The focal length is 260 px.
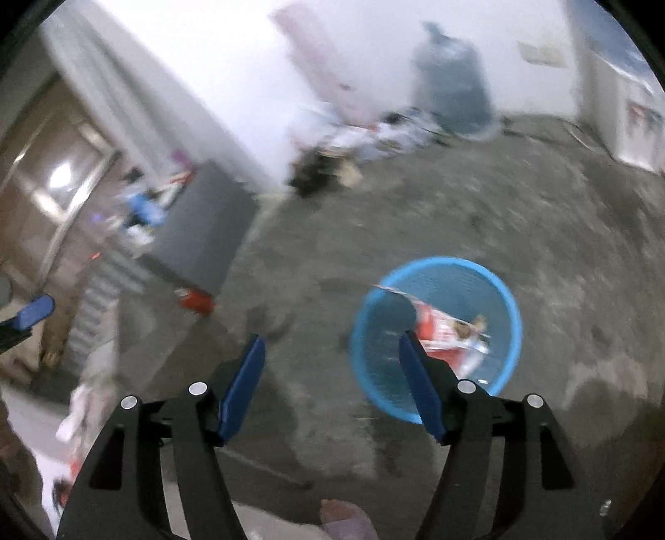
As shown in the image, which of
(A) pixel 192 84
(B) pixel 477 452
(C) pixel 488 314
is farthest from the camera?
(A) pixel 192 84

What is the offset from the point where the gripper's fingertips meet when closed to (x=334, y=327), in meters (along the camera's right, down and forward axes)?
(0.012, 0.110, 0.564)

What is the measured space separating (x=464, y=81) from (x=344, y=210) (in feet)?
2.250

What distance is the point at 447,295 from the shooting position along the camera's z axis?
43.1cm

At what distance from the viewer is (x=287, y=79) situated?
1.074m

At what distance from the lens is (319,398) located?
23.67 inches

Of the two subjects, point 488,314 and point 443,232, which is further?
point 443,232

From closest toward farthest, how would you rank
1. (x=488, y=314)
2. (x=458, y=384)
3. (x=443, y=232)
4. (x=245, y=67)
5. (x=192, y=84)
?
(x=458, y=384) → (x=488, y=314) → (x=443, y=232) → (x=192, y=84) → (x=245, y=67)

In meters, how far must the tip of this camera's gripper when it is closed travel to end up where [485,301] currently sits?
0.338

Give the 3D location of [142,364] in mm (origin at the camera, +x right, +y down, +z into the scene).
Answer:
(-1228, 587, 1269)

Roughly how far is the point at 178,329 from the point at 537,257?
1.526 metres

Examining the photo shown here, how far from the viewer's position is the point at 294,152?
1231 mm

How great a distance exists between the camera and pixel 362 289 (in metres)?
0.712

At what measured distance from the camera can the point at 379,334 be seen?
423 millimetres

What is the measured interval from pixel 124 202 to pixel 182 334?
107.0cm

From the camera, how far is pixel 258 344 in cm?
10.5

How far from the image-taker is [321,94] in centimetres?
116.4

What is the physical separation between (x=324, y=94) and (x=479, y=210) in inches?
41.44

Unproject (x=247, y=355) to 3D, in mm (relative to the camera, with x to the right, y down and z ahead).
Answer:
(-33, 32, 95)

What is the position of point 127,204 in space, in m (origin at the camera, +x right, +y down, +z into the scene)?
(-1.395, -0.486, 1.300)

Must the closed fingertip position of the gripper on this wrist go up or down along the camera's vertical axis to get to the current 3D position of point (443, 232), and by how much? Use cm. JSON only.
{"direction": "up", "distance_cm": 15.3}

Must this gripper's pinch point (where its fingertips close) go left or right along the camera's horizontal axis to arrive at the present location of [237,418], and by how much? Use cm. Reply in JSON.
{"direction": "left", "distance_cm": 3.3}

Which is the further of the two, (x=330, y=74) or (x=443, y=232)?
(x=330, y=74)

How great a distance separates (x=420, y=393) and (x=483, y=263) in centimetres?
58.3

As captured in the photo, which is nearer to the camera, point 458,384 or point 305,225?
point 458,384

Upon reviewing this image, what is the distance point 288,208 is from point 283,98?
0.618 m

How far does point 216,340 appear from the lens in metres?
0.946
